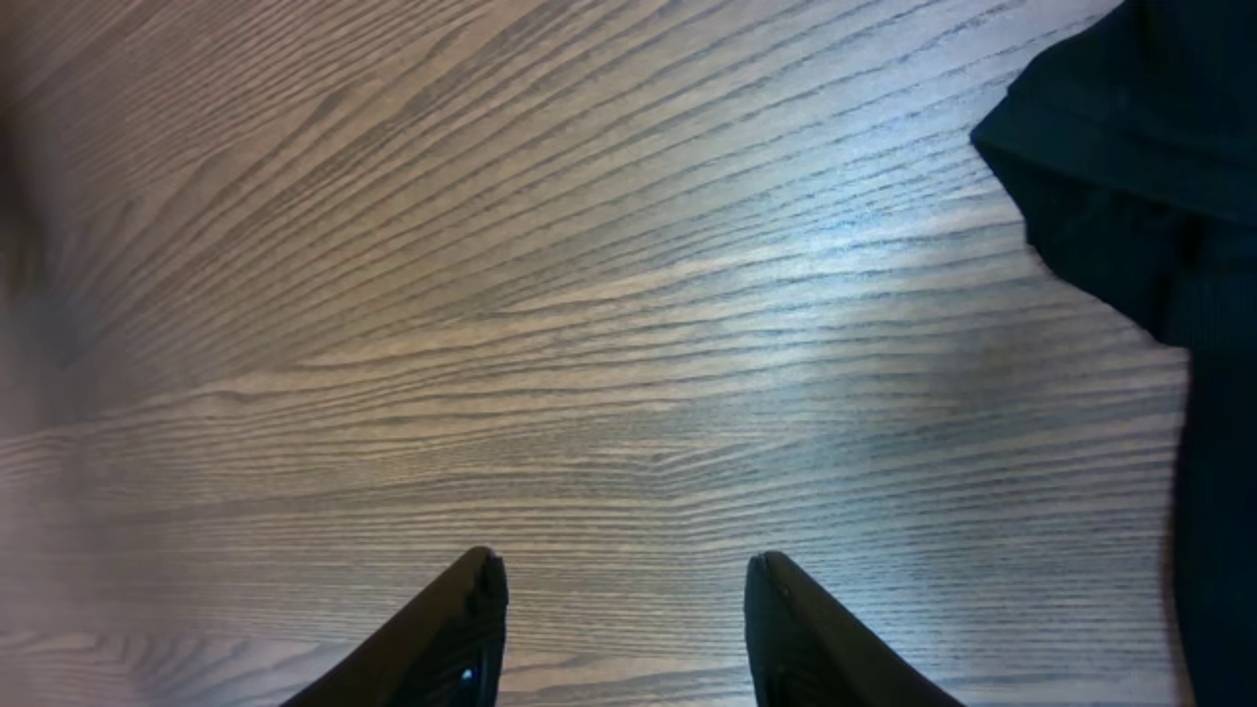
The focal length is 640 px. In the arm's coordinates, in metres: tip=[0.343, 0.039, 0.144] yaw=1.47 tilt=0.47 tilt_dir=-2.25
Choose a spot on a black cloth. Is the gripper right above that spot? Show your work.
Black cloth: pixel (1114, 140)
Spot straight below the gripper: (789, 378)
Offset right in the picture ≈ 0.085 m
Offset up in the picture ≈ 0.077 m
Picture right, in the arm's axes = (cos(yaw), sin(yaw)) = (cos(1.47), sin(1.47)) = (0.101, 0.995)
Picture up, in the arm's axes = (-sin(yaw), cos(yaw)) = (-0.995, 0.101)
Move = offset right × picture right + offset up × picture up = 0.085 × (0.101, 0.995) + 0.077 × (-0.995, 0.101) = (-0.068, 0.092) m
New position = tip + move = (0.343, 0.039) + (-0.068, 0.092) = (0.275, 0.131) m
Distance to move = √((-0.068)² + 0.092²) = 0.114 m
Lined up (within 0.02 m)? 0.114 ≥ 0.02, so no
